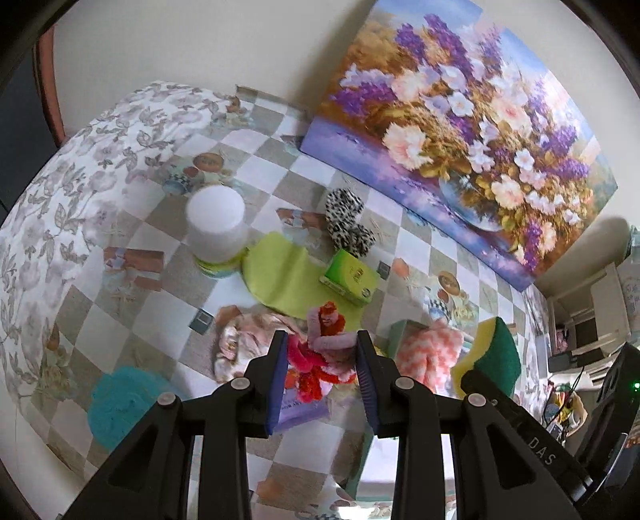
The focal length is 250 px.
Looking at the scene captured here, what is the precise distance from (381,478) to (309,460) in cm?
10.3

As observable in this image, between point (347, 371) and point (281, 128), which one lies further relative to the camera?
point (281, 128)

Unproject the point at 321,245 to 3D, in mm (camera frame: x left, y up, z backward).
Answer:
(-3, 38, -324)

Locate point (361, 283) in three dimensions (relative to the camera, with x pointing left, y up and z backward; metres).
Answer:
(-0.052, -0.010, -0.292)

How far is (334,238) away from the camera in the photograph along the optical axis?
30.7 centimetres

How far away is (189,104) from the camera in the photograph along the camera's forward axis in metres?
0.364

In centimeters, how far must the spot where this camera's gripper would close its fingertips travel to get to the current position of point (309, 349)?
1.2

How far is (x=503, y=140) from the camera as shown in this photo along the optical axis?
0.267m

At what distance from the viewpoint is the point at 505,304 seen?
41.1 centimetres

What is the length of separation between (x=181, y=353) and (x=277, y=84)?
0.498 metres

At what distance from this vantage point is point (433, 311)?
1.121 ft

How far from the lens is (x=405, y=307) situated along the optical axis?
0.328 meters

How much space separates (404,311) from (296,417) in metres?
0.201

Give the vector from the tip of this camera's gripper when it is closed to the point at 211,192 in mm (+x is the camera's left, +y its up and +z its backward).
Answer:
(92, 106, -57)

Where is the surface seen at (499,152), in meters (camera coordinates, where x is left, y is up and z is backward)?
(-0.296, 0.201, -0.284)

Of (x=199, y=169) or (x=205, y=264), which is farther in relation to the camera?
(x=199, y=169)

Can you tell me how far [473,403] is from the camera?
61 millimetres

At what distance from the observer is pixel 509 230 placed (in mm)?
368

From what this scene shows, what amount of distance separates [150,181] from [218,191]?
0.194 meters

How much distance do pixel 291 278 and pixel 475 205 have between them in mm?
345

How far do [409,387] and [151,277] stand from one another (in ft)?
0.921

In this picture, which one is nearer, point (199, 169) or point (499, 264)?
point (199, 169)

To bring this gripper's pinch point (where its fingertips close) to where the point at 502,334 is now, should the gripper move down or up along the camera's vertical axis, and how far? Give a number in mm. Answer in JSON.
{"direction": "down", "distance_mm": 21}

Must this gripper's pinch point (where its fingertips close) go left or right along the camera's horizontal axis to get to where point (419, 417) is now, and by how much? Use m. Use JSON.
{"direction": "right", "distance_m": 0.029}

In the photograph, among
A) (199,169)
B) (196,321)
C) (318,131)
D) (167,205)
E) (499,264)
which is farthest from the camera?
(499,264)

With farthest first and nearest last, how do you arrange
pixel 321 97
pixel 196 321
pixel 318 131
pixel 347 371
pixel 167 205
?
pixel 321 97 > pixel 318 131 > pixel 167 205 > pixel 196 321 > pixel 347 371

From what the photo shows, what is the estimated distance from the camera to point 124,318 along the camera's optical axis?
209mm
